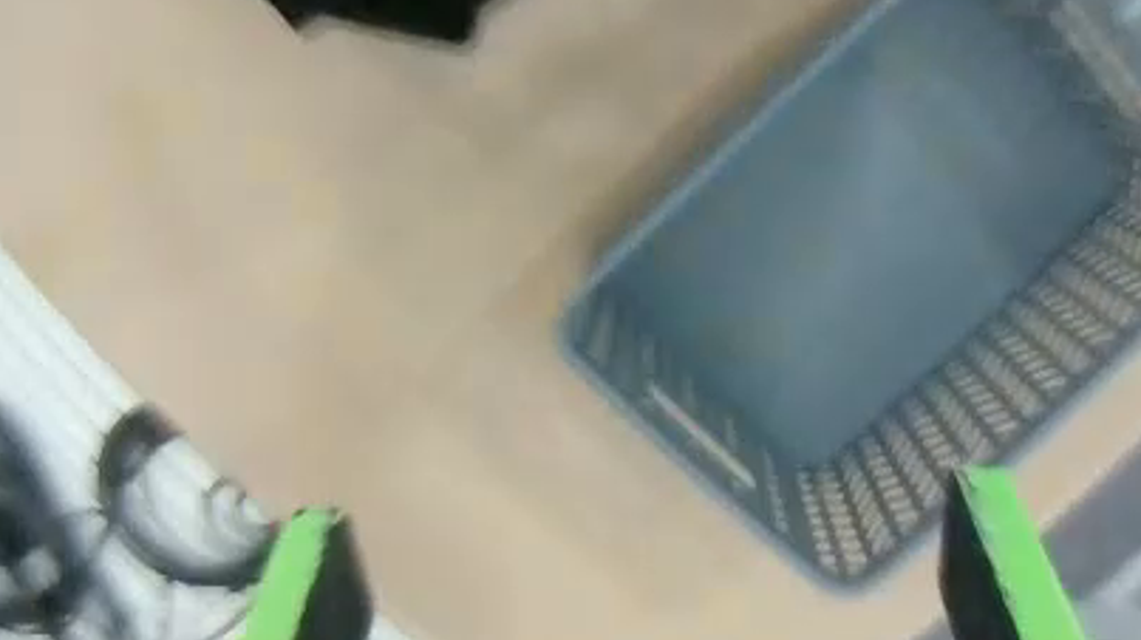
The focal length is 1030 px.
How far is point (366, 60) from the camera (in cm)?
55.3
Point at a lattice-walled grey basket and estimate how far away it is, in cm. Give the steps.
Location: (947, 225)
Endpoints: (766, 105), (1058, 414)
Apparent size = sqrt((1058 - 766)^2 + (414 - 105)^2) = 425 px
Physical size ≈ 23.1 cm
Distance = focal length * physical size / apparent size = 1030 * 23.1 / 425 = 56.0 cm
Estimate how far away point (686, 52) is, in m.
0.567
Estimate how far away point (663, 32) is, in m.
0.563
